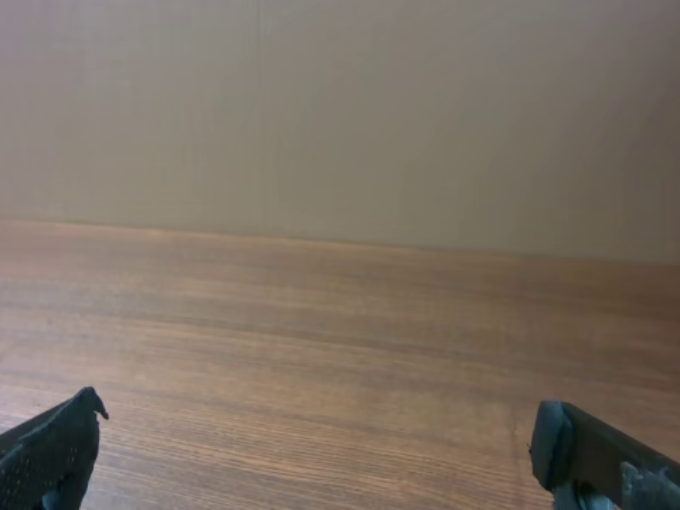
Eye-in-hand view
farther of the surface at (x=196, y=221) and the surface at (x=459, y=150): the surface at (x=196, y=221)
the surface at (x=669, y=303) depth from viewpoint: 50 cm
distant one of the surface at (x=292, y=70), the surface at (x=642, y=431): the surface at (x=292, y=70)
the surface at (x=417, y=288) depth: 53 cm
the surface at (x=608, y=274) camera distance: 56 cm
